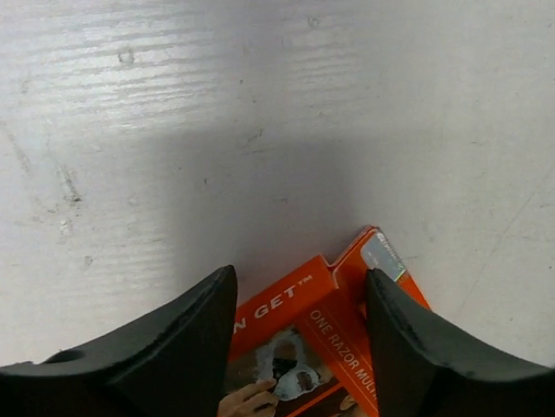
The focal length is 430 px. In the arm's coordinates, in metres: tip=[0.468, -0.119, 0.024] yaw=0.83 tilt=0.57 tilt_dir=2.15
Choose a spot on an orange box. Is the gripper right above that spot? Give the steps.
Orange box: at (298, 380)
Going straight down, the gripper lands at: (302, 275)
Gap right in the picture ~ -0.005 m
Gap up in the picture ~ -0.027 m
Picture right, in the arm's axes = (cos(yaw), sin(yaw)) = (cos(0.83), sin(0.83)) = (0.675, 0.738)
Picture up, in the arm's axes = (-sin(yaw), cos(yaw)) = (-0.738, 0.675)
Move = gap right * picture right + gap up * picture up = -0.005 * (0.675, 0.738) + (-0.027) * (-0.738, 0.675) = (0.017, -0.022) m
New position = tip + move = (0.468, -0.119) + (0.017, -0.022) = (0.485, -0.141) m
Length of the move = sqrt(0.017**2 + (-0.022)**2) = 0.028 m
Lined up (within 0.02 m)? 0.028 >= 0.02, so no
